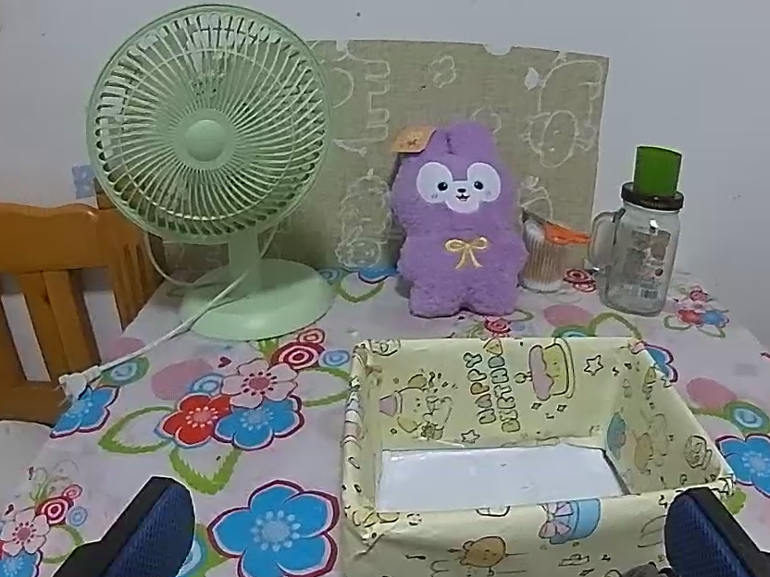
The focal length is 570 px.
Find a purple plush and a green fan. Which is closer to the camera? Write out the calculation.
Purple plush: at (462, 234), depth ≈ 58.7 cm
Green fan: at (212, 155), depth ≈ 42.5 cm
Depths: 42.5 < 58.7
Closer to the camera: green fan
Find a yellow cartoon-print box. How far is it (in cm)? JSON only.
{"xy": [517, 534], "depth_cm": 23.5}
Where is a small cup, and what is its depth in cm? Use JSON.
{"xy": [545, 257], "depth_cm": 65.2}
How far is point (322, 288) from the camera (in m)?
0.623
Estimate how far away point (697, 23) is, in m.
0.599
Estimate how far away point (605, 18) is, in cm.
59.7
